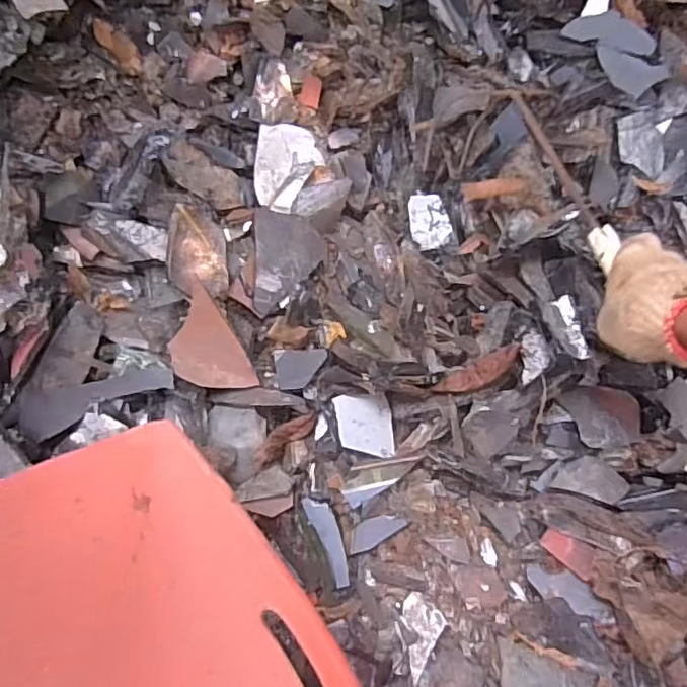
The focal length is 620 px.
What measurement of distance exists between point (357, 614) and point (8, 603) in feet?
0.958

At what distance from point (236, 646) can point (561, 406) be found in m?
0.382

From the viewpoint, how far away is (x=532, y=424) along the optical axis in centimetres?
60.4

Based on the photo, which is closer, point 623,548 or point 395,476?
point 623,548

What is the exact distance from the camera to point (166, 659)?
459mm

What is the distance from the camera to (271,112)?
0.635 m

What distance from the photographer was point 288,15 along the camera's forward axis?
2.084 ft

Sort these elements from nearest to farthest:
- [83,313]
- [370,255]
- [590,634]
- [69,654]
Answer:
[69,654], [590,634], [83,313], [370,255]

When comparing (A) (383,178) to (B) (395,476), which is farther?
(A) (383,178)

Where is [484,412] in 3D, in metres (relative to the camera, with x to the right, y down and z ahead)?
(0.137, 0.067, 0.600)

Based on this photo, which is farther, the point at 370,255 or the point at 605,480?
the point at 370,255

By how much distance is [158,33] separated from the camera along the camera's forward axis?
23.92 inches

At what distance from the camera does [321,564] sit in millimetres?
591

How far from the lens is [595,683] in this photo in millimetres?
525

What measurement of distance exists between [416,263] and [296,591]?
0.375 m

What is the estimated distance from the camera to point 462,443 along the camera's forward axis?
589mm

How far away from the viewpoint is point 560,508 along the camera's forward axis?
0.583 meters

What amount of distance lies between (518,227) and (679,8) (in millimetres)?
328

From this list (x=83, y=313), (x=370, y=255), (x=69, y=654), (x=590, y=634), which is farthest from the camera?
(x=370, y=255)

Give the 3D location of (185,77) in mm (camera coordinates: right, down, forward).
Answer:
(-160, -269, 625)

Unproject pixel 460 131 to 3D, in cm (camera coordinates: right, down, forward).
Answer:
(13.4, -24.3, 70.7)

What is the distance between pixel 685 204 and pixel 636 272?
30.7 cm

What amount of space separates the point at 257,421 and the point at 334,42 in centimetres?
41.3
